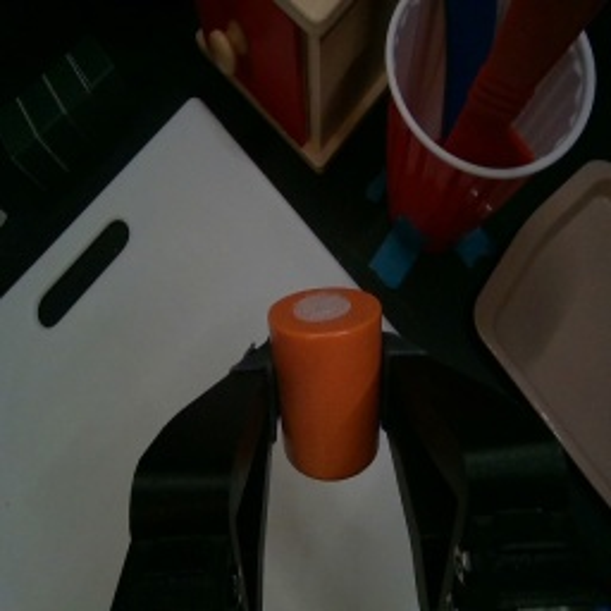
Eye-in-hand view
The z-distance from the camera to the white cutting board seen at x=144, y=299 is 254mm.
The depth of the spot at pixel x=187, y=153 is 280mm.
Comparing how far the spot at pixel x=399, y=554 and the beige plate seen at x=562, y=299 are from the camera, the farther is the beige plate seen at x=562, y=299.
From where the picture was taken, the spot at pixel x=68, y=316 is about 253mm away.
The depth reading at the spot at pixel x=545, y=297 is 261mm.
